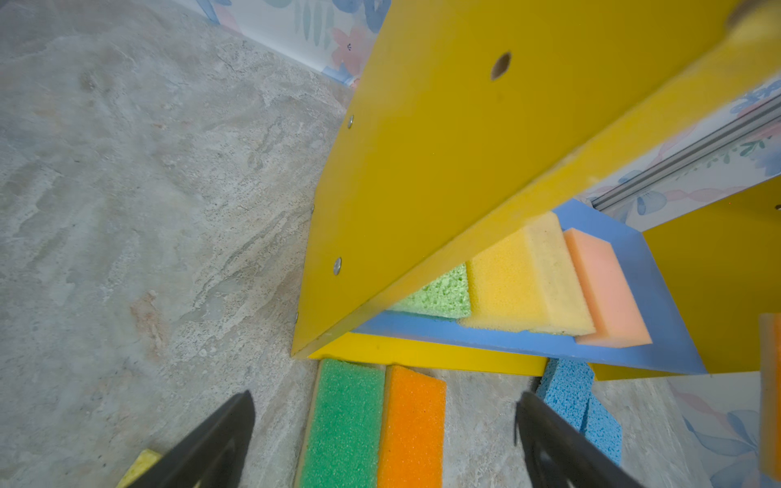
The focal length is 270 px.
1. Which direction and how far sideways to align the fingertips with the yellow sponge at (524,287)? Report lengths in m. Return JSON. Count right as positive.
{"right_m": 0.109}
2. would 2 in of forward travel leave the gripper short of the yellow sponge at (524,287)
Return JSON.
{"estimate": true}
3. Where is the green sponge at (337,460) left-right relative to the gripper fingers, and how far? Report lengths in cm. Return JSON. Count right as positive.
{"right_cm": -3.8}
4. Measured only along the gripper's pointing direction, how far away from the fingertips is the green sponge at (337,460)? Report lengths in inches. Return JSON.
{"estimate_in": 2.9}
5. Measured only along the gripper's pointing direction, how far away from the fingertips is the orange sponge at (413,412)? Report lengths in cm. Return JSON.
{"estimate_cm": 12.1}
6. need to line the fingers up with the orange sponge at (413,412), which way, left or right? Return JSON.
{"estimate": "right"}
